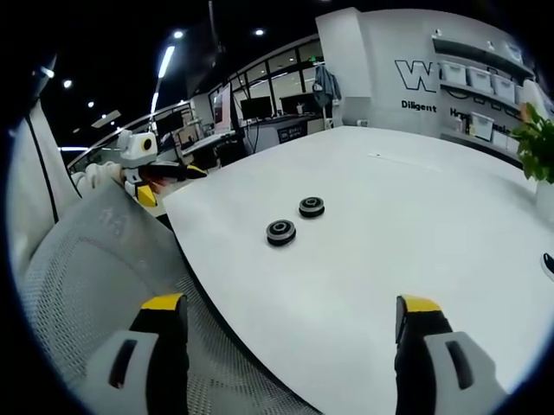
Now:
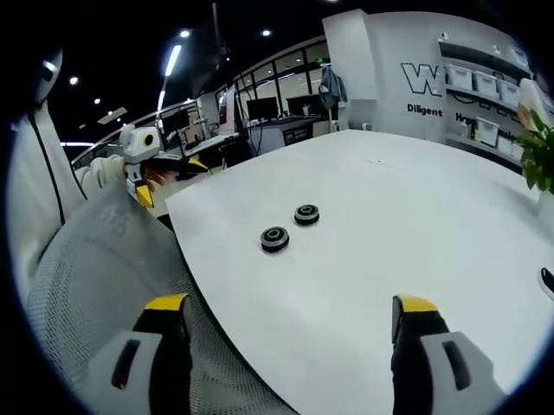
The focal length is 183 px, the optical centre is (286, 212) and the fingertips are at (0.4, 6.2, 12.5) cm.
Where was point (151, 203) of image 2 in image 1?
[155, 202]
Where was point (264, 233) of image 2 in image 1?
[270, 226]
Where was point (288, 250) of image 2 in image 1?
[295, 243]
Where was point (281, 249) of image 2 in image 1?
[288, 243]
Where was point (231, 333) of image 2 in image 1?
[239, 331]
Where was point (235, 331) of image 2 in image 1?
[244, 329]
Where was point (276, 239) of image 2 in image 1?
[282, 233]
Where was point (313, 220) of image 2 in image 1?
[318, 213]
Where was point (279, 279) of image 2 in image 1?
[287, 273]
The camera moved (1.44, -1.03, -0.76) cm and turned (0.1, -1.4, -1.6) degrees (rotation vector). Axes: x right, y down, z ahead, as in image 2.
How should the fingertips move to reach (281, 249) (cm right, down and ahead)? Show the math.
In image 1: (288, 243)
Lens distortion: too large to triangulate
Estimated depth: about 26.9 cm
Right of the camera: about -0.7 cm
Down from the camera: about 5.6 cm
From the fingertips = (right, down, depth) - fingertips = (-0.7, 5.6, 26.9) - (0.4, 6.2, 12.5) = (-1.1, -0.6, 14.4) cm
Is that point where the fingertips would close? no
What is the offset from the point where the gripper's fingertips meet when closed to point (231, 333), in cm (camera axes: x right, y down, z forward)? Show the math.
In image 1: (239, 331)
Lens distortion: too large to triangulate
Estimated depth: about 16.4 cm
Right of the camera: about -6.1 cm
Down from the camera: about 13.5 cm
From the fingertips = (right, down, depth) - fingertips = (-6.1, 13.5, 16.4) - (0.4, 6.2, 12.5) = (-6.5, 7.3, 3.9) cm
Is that point where the fingertips would close? no
